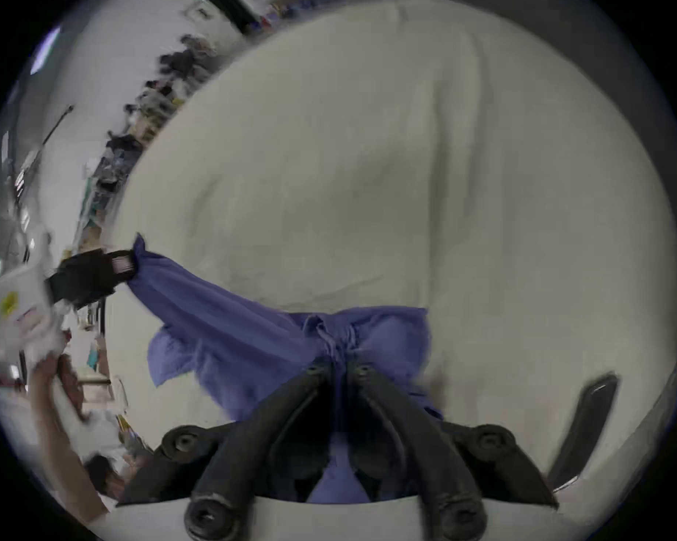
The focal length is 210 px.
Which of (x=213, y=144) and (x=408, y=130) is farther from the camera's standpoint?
(x=213, y=144)

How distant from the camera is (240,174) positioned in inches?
11.36

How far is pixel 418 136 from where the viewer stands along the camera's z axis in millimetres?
194

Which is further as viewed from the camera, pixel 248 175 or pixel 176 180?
pixel 176 180

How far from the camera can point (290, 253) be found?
231 millimetres

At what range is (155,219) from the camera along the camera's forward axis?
16.26 inches

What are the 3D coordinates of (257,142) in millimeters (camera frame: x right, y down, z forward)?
(-135, -215, 291)

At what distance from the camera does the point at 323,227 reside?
0.22 meters

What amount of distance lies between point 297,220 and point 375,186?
9.4 cm

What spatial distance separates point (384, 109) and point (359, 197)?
13.8 centimetres

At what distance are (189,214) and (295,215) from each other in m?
0.26

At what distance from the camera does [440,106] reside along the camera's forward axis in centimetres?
18.9

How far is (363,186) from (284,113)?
0.23 m

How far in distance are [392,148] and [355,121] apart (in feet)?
0.25

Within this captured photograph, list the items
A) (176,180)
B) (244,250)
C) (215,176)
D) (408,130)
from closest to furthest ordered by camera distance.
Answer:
(408,130)
(244,250)
(215,176)
(176,180)

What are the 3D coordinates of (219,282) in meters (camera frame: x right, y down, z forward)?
(-0.166, 0.017, 0.261)

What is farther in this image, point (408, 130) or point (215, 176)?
point (215, 176)

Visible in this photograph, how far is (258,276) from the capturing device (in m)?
0.25

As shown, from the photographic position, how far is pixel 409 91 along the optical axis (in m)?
0.21

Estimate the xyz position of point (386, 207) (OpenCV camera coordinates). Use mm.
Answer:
(50, -65, 205)

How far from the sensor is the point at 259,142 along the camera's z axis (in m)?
0.29

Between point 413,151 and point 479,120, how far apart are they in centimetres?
10.6

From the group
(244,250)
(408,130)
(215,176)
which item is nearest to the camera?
(408,130)
